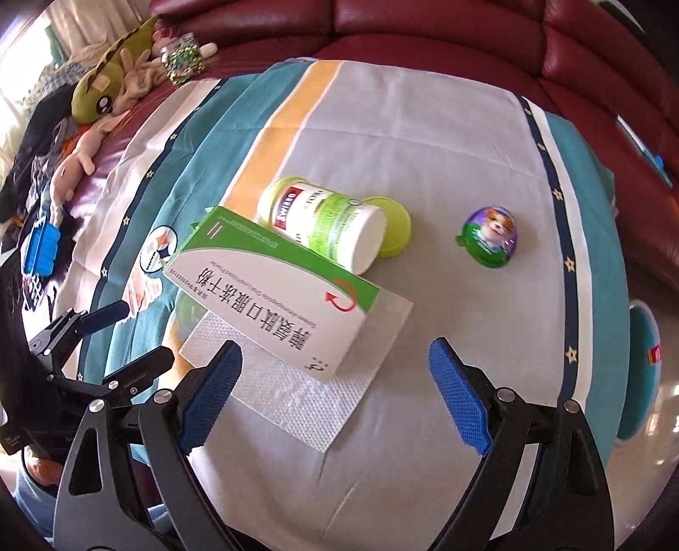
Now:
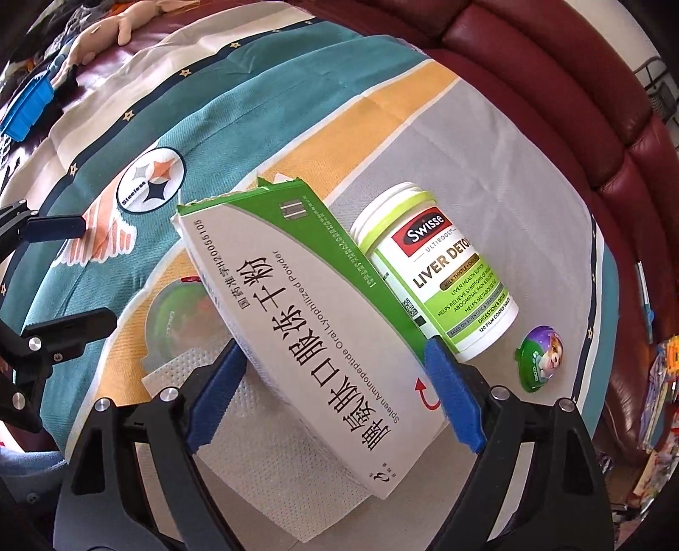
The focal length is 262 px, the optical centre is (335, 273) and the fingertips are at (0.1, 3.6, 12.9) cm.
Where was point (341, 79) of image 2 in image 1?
[248, 124]
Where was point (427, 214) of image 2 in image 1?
[287, 192]
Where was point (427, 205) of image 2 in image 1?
[287, 186]
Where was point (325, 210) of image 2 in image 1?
[238, 217]
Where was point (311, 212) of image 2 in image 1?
[226, 224]
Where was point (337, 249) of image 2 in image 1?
[247, 237]
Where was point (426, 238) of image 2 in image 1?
[290, 205]
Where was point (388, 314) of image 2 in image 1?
[292, 259]
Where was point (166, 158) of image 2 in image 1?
[162, 233]
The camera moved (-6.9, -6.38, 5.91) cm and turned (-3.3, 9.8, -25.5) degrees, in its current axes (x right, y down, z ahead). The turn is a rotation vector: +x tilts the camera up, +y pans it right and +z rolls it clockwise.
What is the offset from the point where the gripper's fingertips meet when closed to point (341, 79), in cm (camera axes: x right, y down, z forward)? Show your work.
In image 1: (248, 124)
Lens distortion: too large to triangulate
Depth ≈ 21.3 cm
Right of the camera ≈ 0.6 cm
Down from the camera ≈ -19.7 cm
Offset = (right, down, depth) - fingertips = (0.6, -19.7, 21.3) - (0.1, 3.6, 12.9) = (0.5, -23.3, 8.4) cm
Between the fingers? no
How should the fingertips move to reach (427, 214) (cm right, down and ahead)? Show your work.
In image 1: (287, 192)
Lens distortion: small
Corrected for the turn = (287, 192) rotated by (3.3, -9.8, 25.5) degrees = (285, 149)
Parallax in x = 285 - 427 = -142 px
Pixels from centre = 285 - 335 = -50 px
Depth = (focal length · move right - pixels from centre · move ahead) / parallax = (262 · (-6.9) - (-50) · 5.91) / (-142) = (-1807.8 - (-295.5)) / (-142) = -1512.3 / (-142) = 10.7 cm
Right of the camera ≈ 4.0 cm
Down from the camera ≈ -2.6 cm
Offset = (right, down, depth) - fingertips = (4.0, -2.6, 10.7) - (0.1, 3.6, 12.9) = (3.9, -6.2, -2.2) cm
Between the fingers? no
